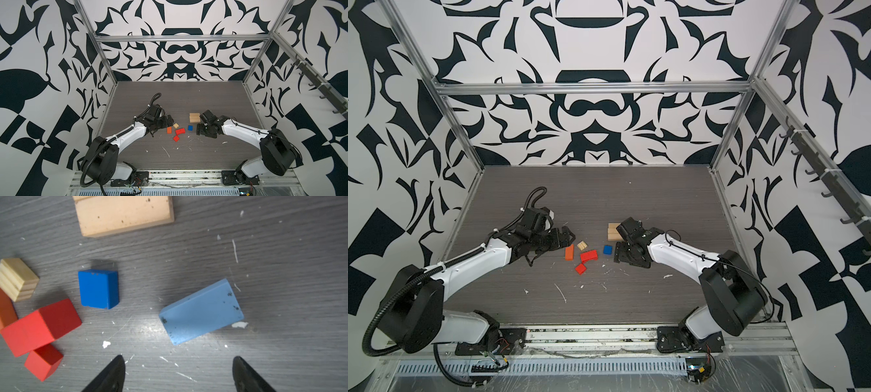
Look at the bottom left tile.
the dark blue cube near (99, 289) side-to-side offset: Left by 2.7 inches.
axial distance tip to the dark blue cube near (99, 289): 1.7 inches.
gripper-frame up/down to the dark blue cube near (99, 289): Up by 1.2 inches.
